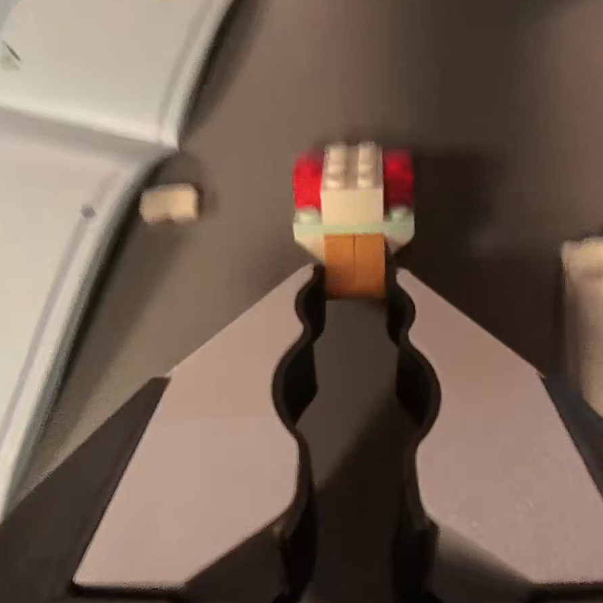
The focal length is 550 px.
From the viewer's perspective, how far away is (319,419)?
14.6cm

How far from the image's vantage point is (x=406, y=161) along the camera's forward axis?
0.469 ft

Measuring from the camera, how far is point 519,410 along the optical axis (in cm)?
8.4

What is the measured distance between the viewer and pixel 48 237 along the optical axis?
0.16 m

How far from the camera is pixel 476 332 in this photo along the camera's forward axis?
10.4cm

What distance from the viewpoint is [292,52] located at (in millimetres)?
191

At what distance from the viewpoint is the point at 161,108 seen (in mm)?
183
